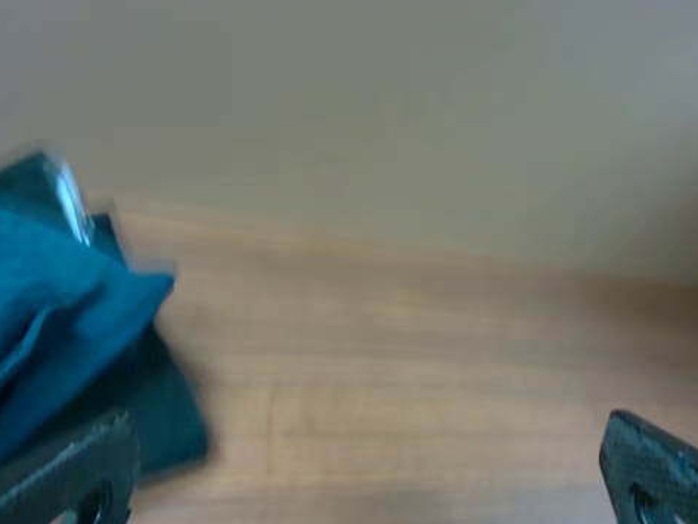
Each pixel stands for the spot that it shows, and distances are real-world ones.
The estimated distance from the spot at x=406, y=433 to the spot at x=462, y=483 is 6.5 cm.
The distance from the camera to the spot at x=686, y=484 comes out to 6.8 cm.
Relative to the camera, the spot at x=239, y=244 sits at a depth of 63.0 cm.
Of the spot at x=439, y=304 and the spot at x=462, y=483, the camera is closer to the spot at x=462, y=483.
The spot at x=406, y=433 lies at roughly 44.4 cm from the camera.
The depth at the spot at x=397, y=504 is 38.3 cm.
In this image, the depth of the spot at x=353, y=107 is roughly 58.3 cm.
